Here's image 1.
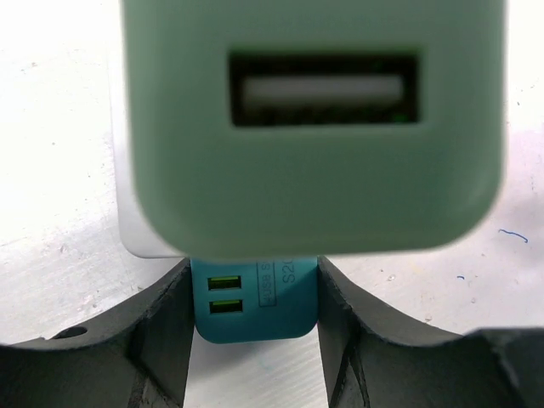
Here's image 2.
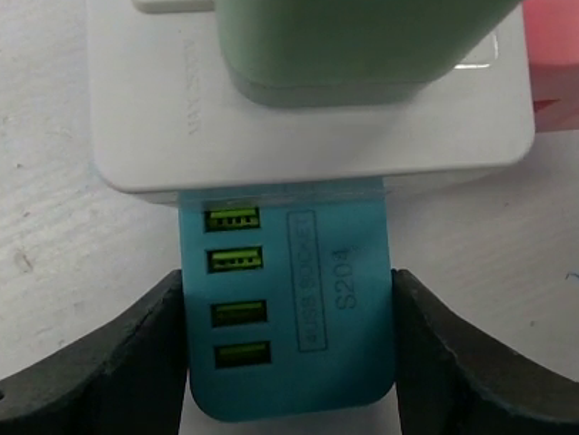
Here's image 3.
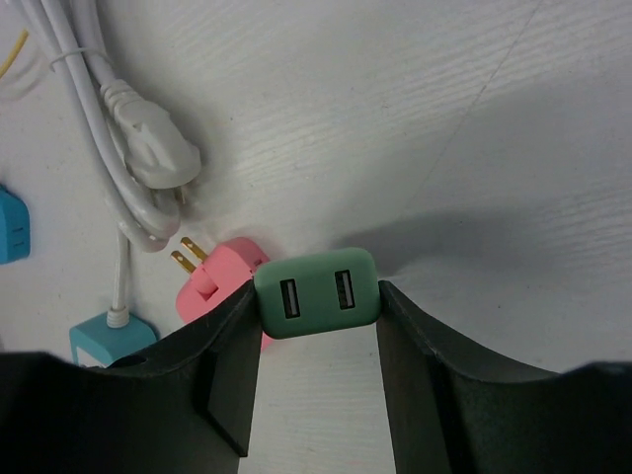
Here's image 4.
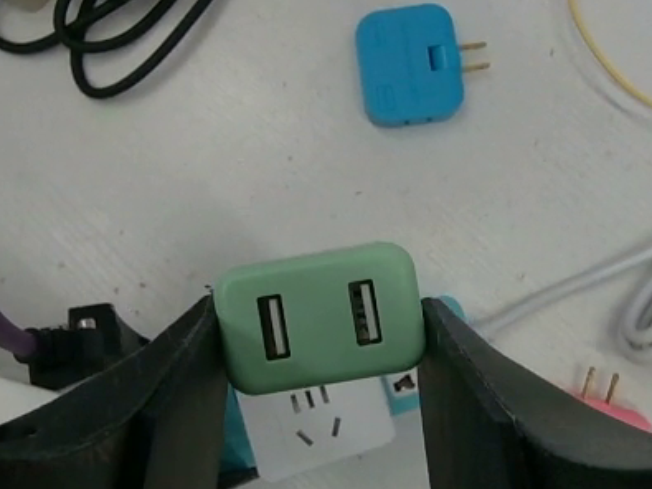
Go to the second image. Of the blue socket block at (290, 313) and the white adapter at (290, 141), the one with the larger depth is the blue socket block.
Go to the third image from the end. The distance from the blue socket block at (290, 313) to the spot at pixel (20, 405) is 3in.
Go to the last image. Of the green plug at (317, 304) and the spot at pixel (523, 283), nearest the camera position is the green plug at (317, 304).
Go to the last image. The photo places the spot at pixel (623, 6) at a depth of 14in.
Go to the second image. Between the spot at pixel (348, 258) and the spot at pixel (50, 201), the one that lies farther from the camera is the spot at pixel (50, 201).
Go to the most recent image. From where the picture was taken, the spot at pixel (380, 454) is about 14in away.
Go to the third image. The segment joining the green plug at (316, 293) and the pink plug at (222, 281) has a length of 3in.
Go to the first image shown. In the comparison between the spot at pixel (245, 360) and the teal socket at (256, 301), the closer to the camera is the teal socket at (256, 301).
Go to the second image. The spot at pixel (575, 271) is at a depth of 6in.
